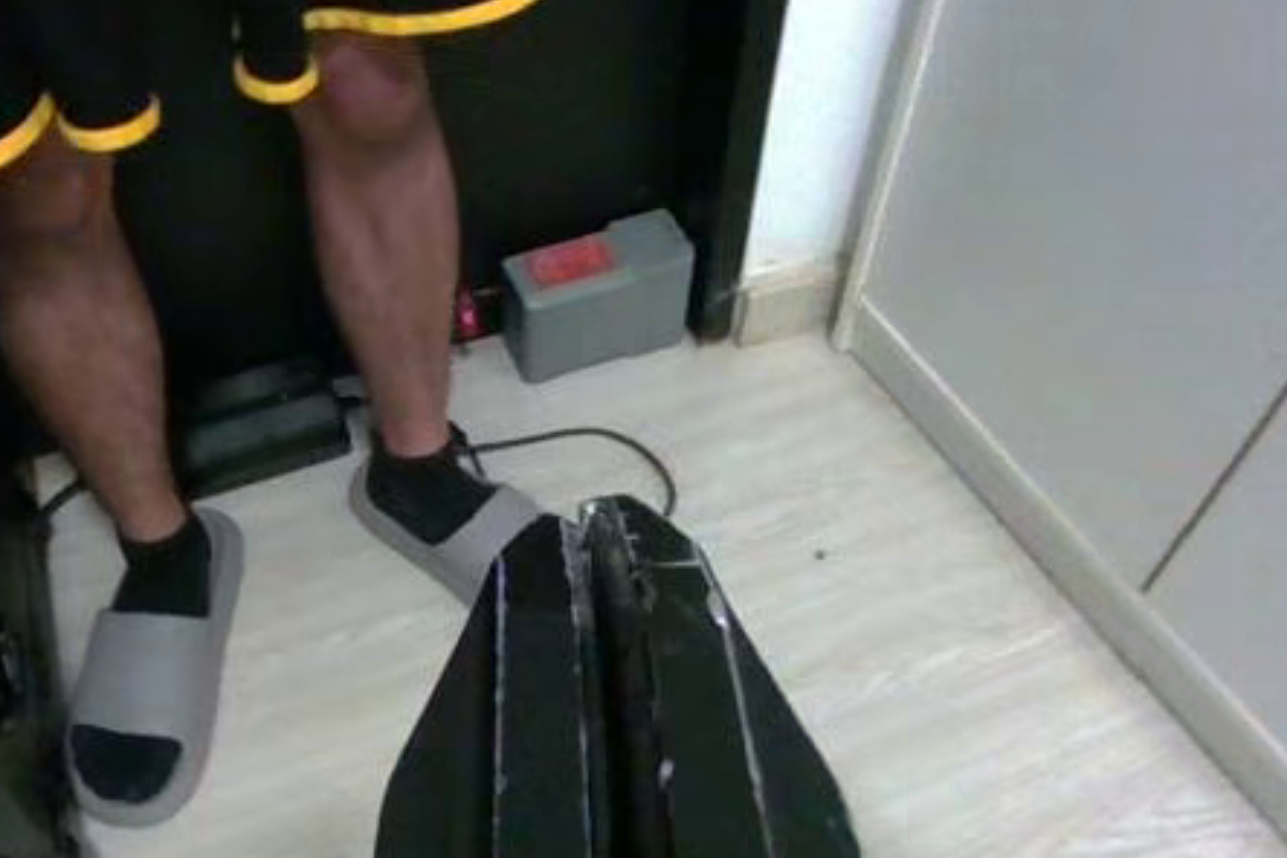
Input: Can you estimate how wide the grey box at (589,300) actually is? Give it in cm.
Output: 12.0 centimeters
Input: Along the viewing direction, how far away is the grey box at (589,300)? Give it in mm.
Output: 1101 millimeters
